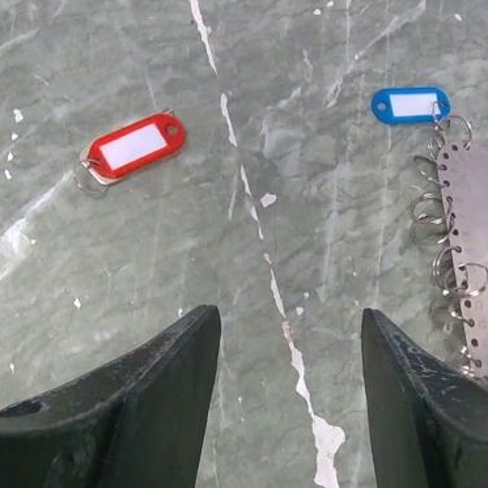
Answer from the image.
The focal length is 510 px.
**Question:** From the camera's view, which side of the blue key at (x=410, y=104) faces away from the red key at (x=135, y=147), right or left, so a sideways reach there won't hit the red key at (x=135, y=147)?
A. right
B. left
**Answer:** A. right

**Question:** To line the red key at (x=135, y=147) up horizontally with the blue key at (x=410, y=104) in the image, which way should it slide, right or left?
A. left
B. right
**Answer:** B. right

